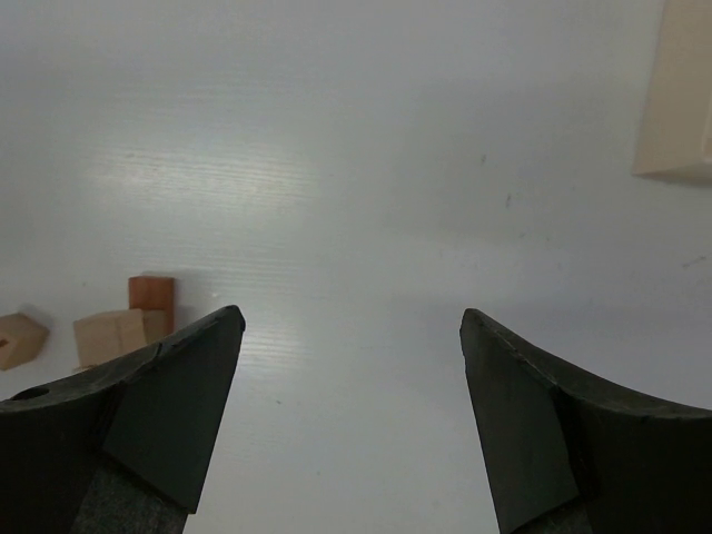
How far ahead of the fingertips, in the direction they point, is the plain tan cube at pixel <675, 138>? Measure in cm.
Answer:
16.4 centimeters or so.
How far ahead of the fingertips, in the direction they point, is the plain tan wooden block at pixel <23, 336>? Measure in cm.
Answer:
8.8 centimeters or so.
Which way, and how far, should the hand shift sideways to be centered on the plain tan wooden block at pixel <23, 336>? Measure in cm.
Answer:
Should be 25.9 centimeters to the left.
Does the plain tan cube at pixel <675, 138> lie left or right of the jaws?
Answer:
Right, I think.
